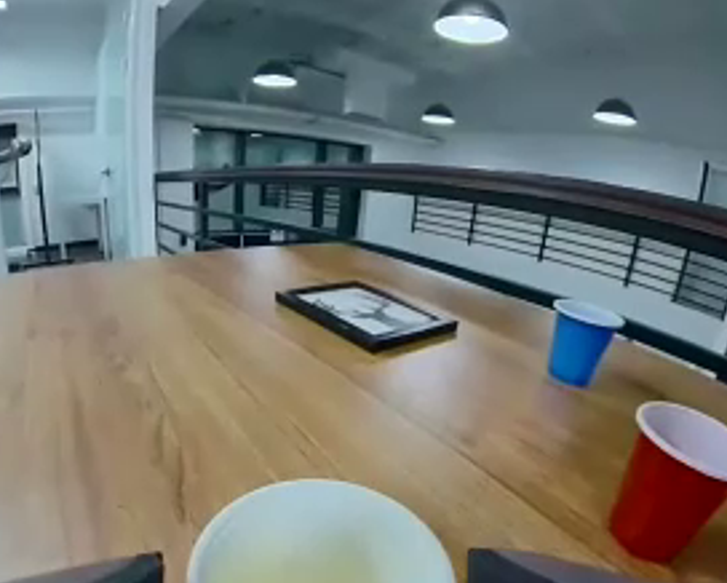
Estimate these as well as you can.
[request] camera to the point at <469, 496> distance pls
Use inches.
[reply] 9.4 inches
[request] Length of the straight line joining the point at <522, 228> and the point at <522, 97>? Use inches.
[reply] 74.0 inches
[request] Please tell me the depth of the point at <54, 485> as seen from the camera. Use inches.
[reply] 7.3 inches
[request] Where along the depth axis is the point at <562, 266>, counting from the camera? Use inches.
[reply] 213.1 inches
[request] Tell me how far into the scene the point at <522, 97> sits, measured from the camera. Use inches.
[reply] 220.2 inches
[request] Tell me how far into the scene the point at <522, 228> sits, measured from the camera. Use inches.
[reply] 234.6 inches
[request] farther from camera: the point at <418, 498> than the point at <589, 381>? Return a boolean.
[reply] false
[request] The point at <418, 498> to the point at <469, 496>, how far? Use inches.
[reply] 1.4 inches
